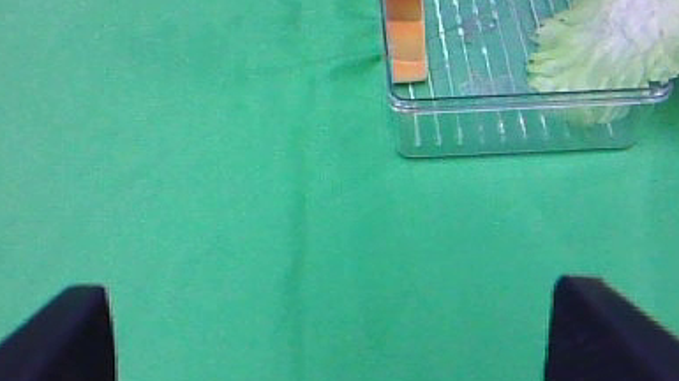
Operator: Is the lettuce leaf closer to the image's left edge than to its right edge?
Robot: no
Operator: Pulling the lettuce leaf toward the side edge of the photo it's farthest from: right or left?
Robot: left
